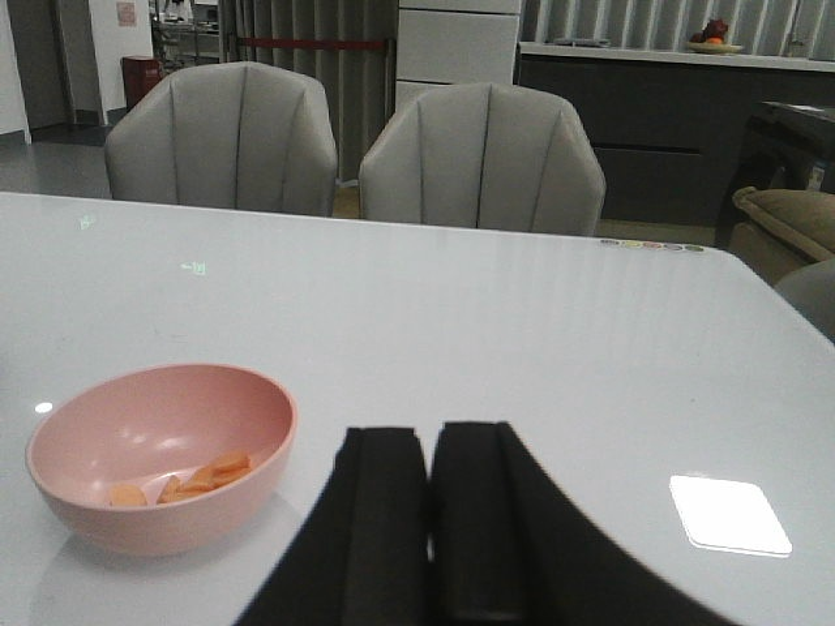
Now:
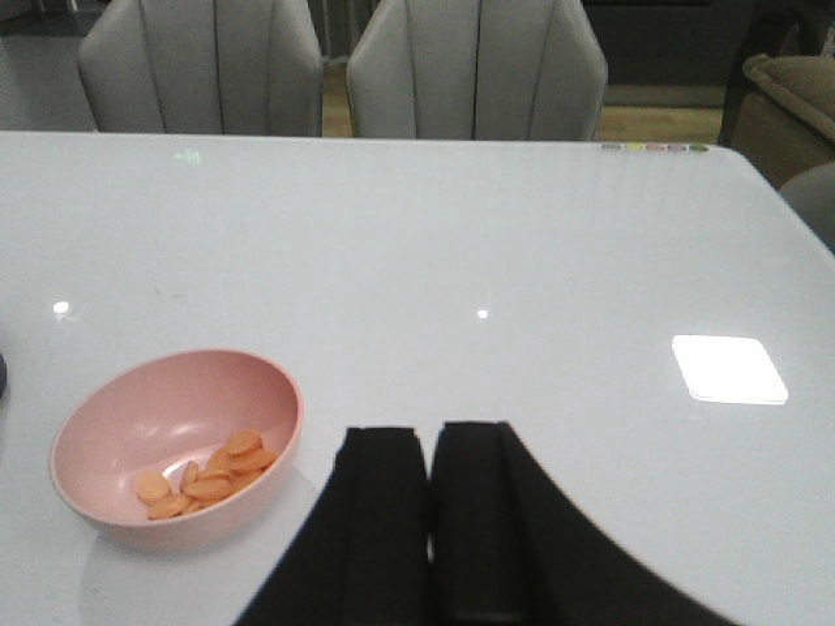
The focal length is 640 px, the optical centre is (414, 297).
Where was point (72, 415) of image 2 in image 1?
[57, 409]
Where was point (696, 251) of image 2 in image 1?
[696, 331]
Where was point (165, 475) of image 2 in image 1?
[143, 489]
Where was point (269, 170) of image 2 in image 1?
[279, 239]
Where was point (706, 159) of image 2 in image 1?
[702, 258]
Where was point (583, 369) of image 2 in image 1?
[586, 425]
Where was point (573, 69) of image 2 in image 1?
[573, 181]
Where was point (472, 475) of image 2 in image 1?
on the gripper
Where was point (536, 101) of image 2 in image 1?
[537, 209]
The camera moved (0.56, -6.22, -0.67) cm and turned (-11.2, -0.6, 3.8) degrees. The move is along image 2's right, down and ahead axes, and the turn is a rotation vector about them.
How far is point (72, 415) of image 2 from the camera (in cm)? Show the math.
In image 1: (57, 409)
Lens distortion: small
Corrected for the turn = (57, 409) rotated by (11.2, 0.6, -3.8) degrees = (76, 305)
Disparity in y = 305 − 415 = -110 px
Pixels from centre = 305 − 297 = 8 px
Depth = (focal length × move down − pixels from centre × move ahead) / disparity = (640 × (-6.22) − 8 × (-0.67)) / (-110) = (-3980.8 − (-5.36)) / (-110) = -3975.44 / (-110) = 36.1 cm
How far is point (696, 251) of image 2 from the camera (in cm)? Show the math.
In image 1: (696, 331)
Lens distortion: small
Corrected for the turn = (696, 331) rotated by (11.2, 0.6, -3.8) degrees = (705, 186)
Disparity in y = 186 − 251 = -65 px
Pixels from centre = 186 − 297 = -111 px
Depth = (focal length × move down − pixels from centre × move ahead) / disparity = (640 × (-6.22) − (-111) × (-0.67)) / (-65) = (-3980.8 − 74.37) / (-65) = -4055.17 / (-65) = 62.4 cm
